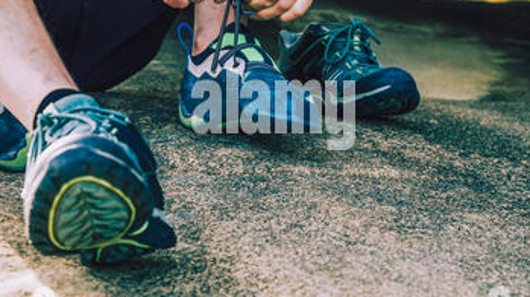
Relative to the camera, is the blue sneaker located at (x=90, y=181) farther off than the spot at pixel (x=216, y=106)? Nope
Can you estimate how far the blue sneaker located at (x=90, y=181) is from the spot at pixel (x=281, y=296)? 21 cm
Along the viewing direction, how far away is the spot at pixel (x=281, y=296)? 94 cm
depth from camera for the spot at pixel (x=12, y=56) 101 cm
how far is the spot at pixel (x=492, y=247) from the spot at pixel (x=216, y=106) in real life 41 cm
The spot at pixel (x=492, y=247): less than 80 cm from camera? Nope
